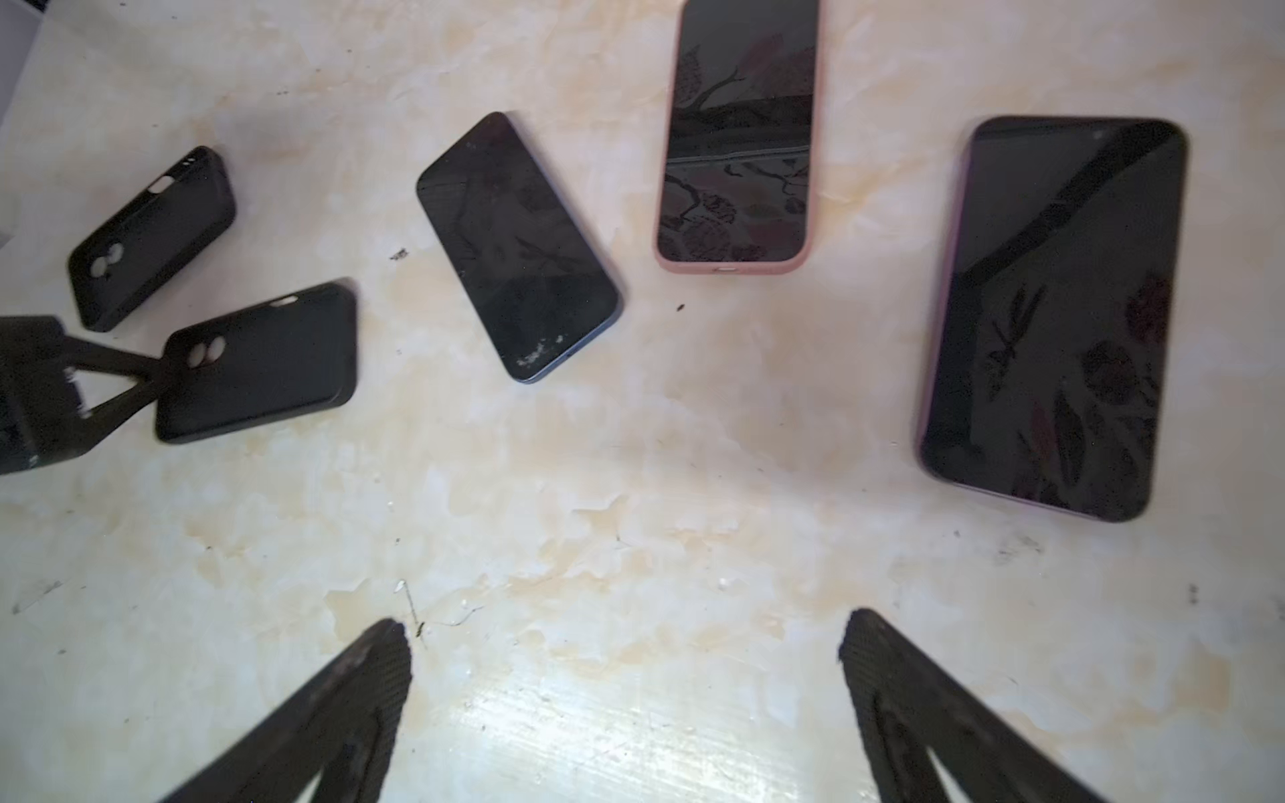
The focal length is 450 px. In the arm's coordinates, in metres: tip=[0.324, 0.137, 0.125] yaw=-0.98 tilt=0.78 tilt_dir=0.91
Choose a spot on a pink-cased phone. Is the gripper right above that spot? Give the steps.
Pink-cased phone: at (743, 269)
Where the gripper would land: (693, 571)
Error right in the picture ≈ 0.031 m
Error up in the picture ≈ 0.126 m
Picture right, in the arm's axes = (cos(yaw), sin(yaw)) = (cos(-0.98), sin(-0.98)) = (0.557, -0.830)
Picture up, in the arm's axes = (-sin(yaw), cos(yaw)) = (0.830, 0.557)
Move = error right × picture right + error up × picture up = 0.031 × (0.557, -0.830) + 0.126 × (0.830, 0.557) = (0.122, 0.044) m
Target = tip + move = (0.324, 0.137) + (0.122, 0.044) = (0.446, 0.181) m
Length of the move = √(0.122² + 0.044²) = 0.130 m
Lined up (within 0.02 m)? 0.130 ≥ 0.02, so no
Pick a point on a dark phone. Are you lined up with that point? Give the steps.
Dark phone: at (738, 154)
Where the gripper would land: (693, 571)
Error right in the picture ≈ 0.032 m
Error up in the picture ≈ 0.181 m
Picture right, in the arm's axes = (cos(yaw), sin(yaw)) = (cos(-0.98), sin(-0.98)) = (0.557, -0.830)
Picture up, in the arm's axes = (-sin(yaw), cos(yaw)) = (0.830, 0.557)
Move = error right × picture right + error up × picture up = 0.032 × (0.557, -0.830) + 0.181 × (0.830, 0.557) = (0.168, 0.074) m
Target = tip + move = (0.324, 0.137) + (0.168, 0.074) = (0.492, 0.211) m
Length of the move = √(0.168² + 0.074²) = 0.184 m
Lined up (within 0.02 m)? 0.184 ≥ 0.02, so no
